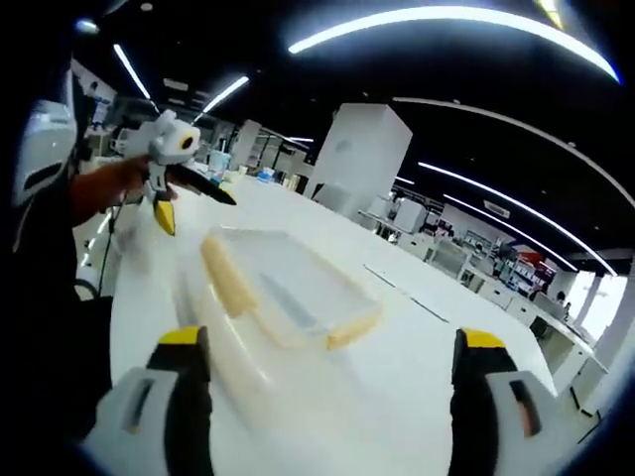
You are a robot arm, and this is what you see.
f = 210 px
Input: For this image, determine the depth of pixel (x=192, y=281). Tell me briefly.
Output: Looks like 24 cm.
Input: Estimate the distance between the camera and pixel (x=247, y=213). Tell me briefly.
Output: 63 cm, roughly.
Input: As seen in the photo, which lies farther from the camera: pixel (x=339, y=215) or pixel (x=372, y=122)? Answer in a sentence.
Output: Pixel (x=372, y=122) is farther.
Input: Straight-line distance, pixel (x=355, y=105) to pixel (x=339, y=215)? Tell me briefly.
Output: About 292 cm, straight-line.
Input: Work out how far pixel (x=358, y=186) is from the camera's viewpoint. Tell me briefly.
Output: 314 cm, roughly.
